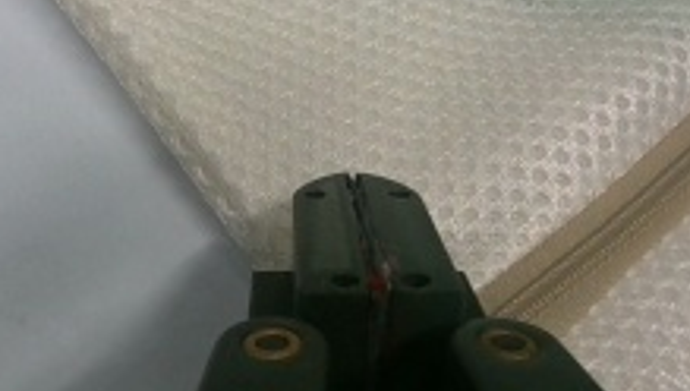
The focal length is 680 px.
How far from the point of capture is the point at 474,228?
103 millimetres

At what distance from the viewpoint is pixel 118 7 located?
0.116 m

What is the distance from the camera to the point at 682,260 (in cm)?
13.0

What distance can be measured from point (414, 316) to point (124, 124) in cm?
6.4

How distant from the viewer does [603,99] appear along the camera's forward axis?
5.12 inches

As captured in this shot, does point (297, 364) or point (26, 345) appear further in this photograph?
point (26, 345)

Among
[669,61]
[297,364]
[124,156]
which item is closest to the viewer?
[297,364]

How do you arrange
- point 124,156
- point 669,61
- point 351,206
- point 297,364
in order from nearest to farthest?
1. point 297,364
2. point 351,206
3. point 124,156
4. point 669,61

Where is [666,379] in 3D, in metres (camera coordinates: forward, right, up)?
(0.104, 0.047, -0.027)

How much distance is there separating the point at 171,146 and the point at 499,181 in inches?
2.21

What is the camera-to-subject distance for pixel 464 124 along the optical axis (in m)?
0.126

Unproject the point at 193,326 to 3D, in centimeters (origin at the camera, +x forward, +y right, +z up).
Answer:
(10.3, -2.3, -2.0)

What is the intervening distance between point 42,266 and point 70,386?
19 millimetres

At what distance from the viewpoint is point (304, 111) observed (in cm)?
12.1

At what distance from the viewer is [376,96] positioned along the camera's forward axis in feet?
0.416

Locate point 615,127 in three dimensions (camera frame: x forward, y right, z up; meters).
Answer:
(0.129, 0.049, 0.012)

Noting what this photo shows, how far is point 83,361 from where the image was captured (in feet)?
0.318

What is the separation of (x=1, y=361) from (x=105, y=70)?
5.1 cm

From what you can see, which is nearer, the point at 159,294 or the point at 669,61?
the point at 159,294

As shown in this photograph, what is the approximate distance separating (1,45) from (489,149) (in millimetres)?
87

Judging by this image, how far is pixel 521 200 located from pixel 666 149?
3.6 cm

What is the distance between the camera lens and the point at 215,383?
6.1 centimetres

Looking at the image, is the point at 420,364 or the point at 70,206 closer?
the point at 420,364
